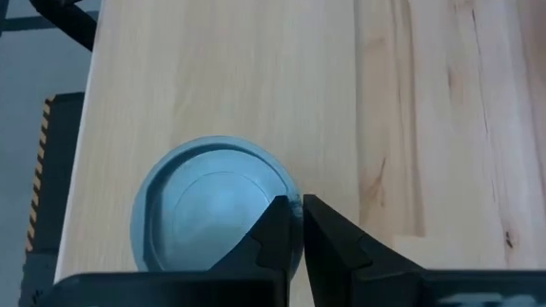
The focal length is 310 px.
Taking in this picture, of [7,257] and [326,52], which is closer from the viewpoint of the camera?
[326,52]

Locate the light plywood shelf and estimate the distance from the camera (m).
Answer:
[225, 77], 0.205 m

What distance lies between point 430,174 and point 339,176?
0.079 m

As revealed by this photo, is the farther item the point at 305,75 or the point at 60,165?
the point at 60,165

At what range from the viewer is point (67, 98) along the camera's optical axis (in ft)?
4.137

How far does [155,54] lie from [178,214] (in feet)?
0.502

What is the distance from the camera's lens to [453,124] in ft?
0.720

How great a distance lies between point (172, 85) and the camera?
8.29 inches

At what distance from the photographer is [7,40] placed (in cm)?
139.4

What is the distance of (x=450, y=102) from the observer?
22.3 cm

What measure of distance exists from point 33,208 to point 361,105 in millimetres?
1419

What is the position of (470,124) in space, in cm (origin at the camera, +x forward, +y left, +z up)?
(21.8, -13.9, 2.1)

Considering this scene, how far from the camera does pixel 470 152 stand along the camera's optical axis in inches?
8.43

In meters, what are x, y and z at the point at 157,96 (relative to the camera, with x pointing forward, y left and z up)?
(0.211, 0.080, 0.039)

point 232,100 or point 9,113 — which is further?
point 9,113

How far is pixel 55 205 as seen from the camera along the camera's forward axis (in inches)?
46.18

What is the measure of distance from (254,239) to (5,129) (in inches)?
67.05

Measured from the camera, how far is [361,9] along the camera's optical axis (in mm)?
247
